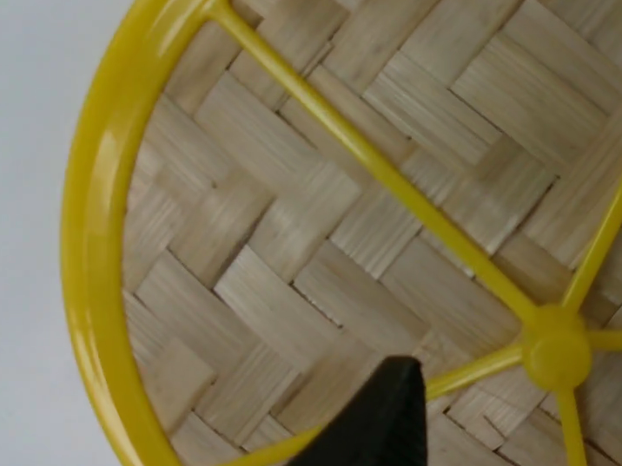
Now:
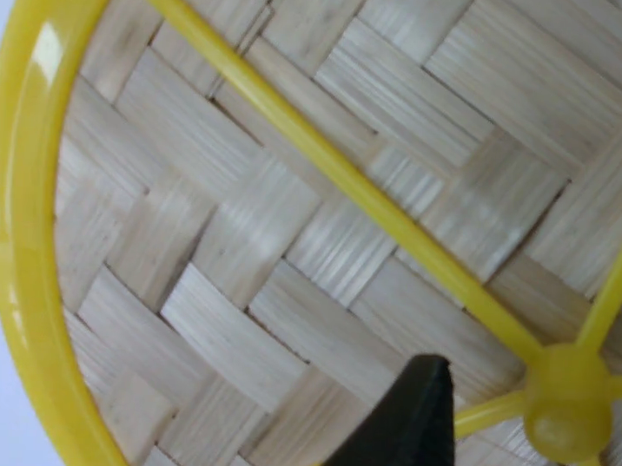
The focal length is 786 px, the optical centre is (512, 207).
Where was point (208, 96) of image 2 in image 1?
[274, 109]
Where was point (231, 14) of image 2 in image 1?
[298, 47]
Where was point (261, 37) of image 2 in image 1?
[321, 65]
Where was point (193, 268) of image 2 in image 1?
[248, 249]
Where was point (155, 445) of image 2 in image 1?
[191, 411]
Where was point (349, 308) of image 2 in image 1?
[379, 279]
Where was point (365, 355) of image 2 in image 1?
[390, 319]
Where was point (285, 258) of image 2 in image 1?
[329, 239]
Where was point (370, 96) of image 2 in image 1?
[406, 110]
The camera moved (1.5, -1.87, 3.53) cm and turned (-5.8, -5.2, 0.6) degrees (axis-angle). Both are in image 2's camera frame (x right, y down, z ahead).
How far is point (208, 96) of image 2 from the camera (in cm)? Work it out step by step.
Same point in image 1: (274, 109)
Lens distortion: small
With the camera's turn undone = (274, 109) rotated by (5.8, 5.2, -0.6) degrees = (345, 32)
Disparity in x = 345 - 208 = 137 px
Pixels from centre = 345 - 512 = -167 px
Depth = (focal length * move right - pixels from centre * move ahead) / disparity = (786 * 1.5 - (-167) * 3.53) / 137 = (1179 - (-589.51)) / 137 = 1768.51 / 137 = 12.9 cm
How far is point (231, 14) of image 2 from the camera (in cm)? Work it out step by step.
Same point in image 1: (298, 47)
Lens distortion: small
With the camera's turn undone = (298, 47) rotated by (5.8, 5.2, -0.6) degrees = (366, -32)
Disparity in x = 366 - 231 = 135 px
Pixels from centre = 366 - 512 = -146 px
Depth = (focal length * move right - pixels from centre * move ahead) / disparity = (786 * 1.5 - (-146) * 3.53) / 135 = (1179 - (-515.38)) / 135 = 1694.38 / 135 = 12.6 cm
